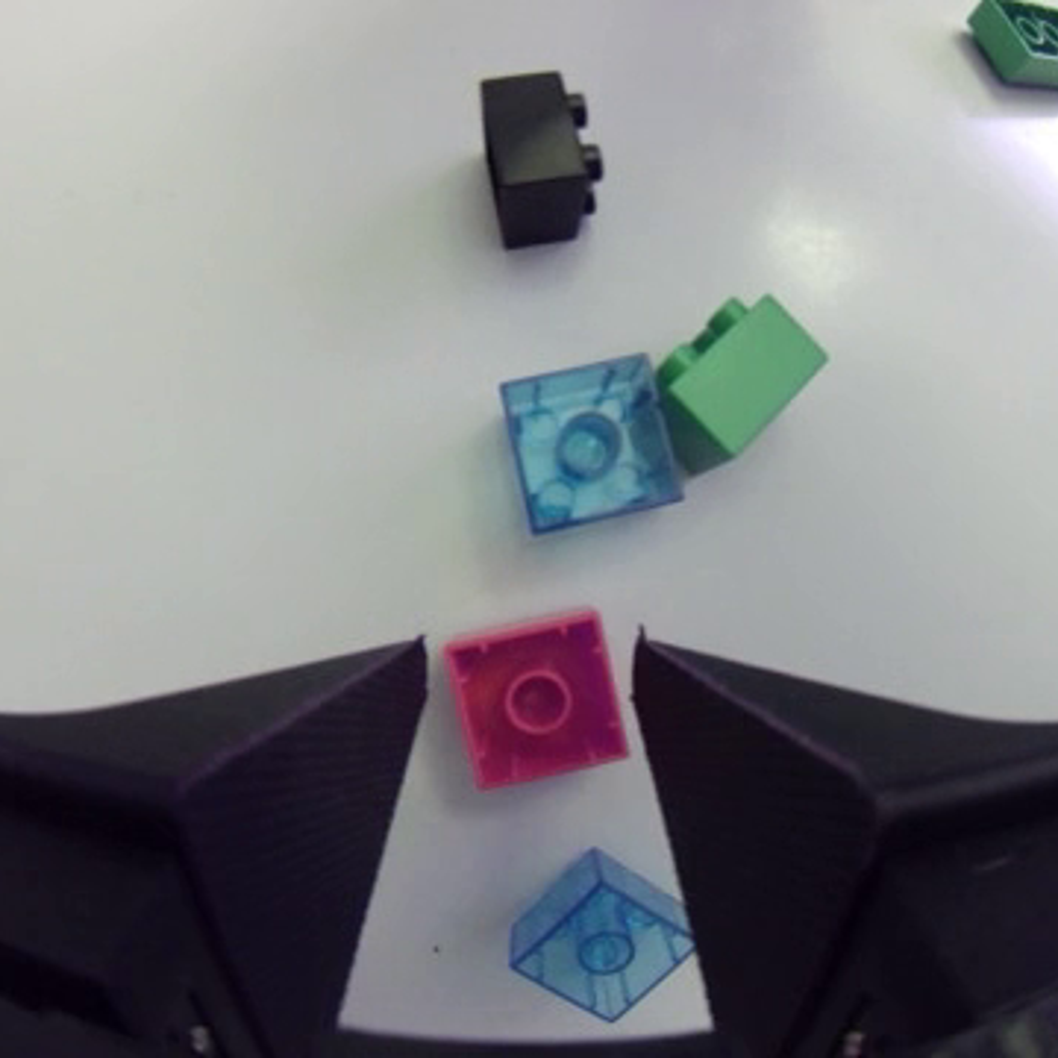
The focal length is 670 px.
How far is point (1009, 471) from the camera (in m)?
0.15
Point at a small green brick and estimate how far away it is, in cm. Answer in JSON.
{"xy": [742, 368], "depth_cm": 12.6}
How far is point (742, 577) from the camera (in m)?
0.15
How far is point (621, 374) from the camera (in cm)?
13.6
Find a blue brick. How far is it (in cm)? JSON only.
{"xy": [598, 471], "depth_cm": 13.4}
